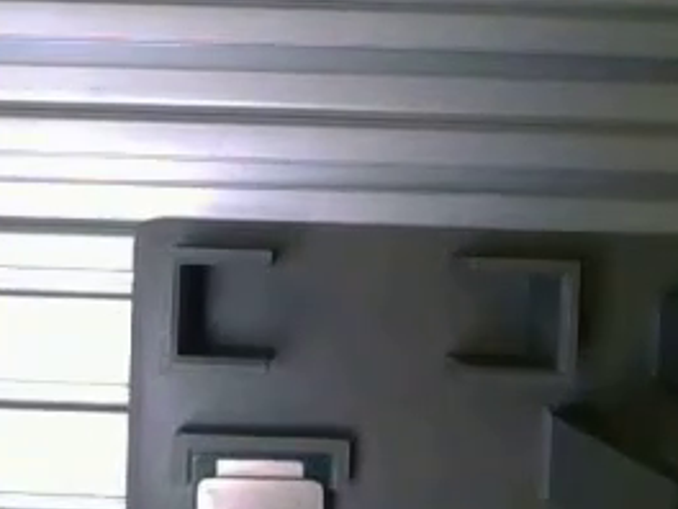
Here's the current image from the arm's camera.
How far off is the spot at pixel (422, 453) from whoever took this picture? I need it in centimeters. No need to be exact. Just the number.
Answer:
35
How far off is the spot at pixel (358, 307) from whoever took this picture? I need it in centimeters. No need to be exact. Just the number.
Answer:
35
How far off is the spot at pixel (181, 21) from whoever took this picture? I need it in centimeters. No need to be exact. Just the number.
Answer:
35
